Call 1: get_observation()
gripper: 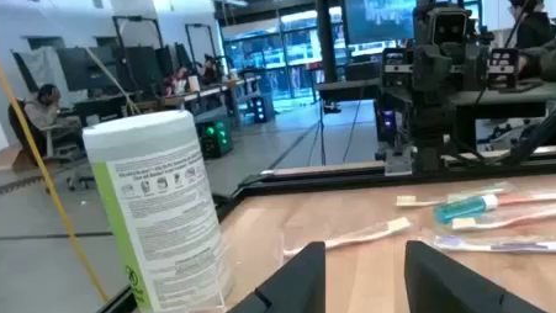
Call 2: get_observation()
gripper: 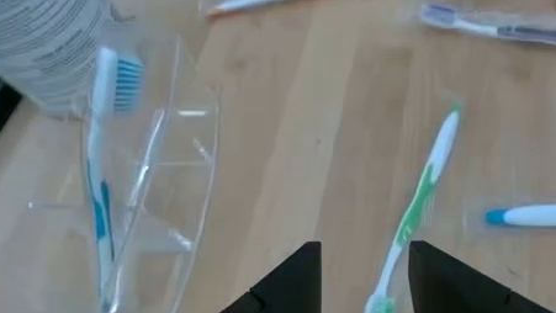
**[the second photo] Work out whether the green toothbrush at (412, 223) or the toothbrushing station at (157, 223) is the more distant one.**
Looks like the toothbrushing station.

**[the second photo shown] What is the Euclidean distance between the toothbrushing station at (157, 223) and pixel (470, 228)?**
Around 0.7 ft.

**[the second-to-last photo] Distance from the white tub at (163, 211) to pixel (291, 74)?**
About 17.4 ft.

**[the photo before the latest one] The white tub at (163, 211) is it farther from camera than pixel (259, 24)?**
No.

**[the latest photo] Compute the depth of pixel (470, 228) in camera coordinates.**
It's about 0.8 ft away.

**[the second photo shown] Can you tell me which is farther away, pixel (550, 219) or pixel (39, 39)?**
Probably pixel (39, 39).

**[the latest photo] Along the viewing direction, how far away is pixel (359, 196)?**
I'd say 0.9 ft.

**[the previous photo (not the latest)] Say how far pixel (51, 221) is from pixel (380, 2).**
Roughly 11.6 ft in a straight line.

